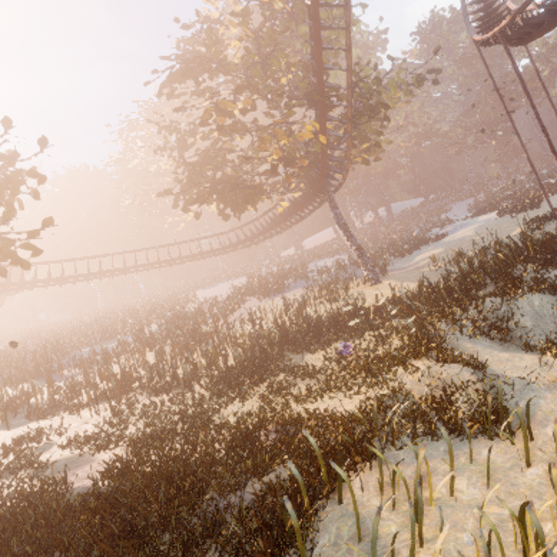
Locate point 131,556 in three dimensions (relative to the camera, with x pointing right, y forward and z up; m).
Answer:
(-2.08, 7.65, -4.05)

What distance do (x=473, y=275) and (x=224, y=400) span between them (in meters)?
10.9

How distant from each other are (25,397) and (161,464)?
1408cm

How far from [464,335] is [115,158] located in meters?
54.9

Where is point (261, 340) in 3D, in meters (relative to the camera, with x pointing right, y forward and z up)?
(-0.53, 18.82, -2.34)

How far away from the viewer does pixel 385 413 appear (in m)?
9.84

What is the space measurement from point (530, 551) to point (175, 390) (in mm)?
13968

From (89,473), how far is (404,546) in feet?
28.6

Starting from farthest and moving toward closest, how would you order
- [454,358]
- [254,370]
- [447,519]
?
[254,370] > [454,358] > [447,519]

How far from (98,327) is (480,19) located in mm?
36650

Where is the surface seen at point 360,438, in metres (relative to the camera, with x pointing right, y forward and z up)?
(1.71, 9.41, -3.17)

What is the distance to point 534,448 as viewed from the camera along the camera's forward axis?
8.34 metres

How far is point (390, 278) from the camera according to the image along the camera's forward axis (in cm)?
2861

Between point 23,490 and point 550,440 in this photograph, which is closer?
point 550,440

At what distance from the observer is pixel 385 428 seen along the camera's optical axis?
900 centimetres

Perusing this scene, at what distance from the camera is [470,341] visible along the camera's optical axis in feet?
42.7

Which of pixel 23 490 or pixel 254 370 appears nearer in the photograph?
pixel 23 490

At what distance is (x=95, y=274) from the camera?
3939 centimetres

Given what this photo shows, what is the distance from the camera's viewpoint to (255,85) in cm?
2313

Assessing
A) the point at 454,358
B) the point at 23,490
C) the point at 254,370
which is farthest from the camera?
the point at 254,370

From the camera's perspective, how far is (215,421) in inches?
540

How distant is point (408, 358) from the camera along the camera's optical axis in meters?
12.5

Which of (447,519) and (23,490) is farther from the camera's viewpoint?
(23,490)
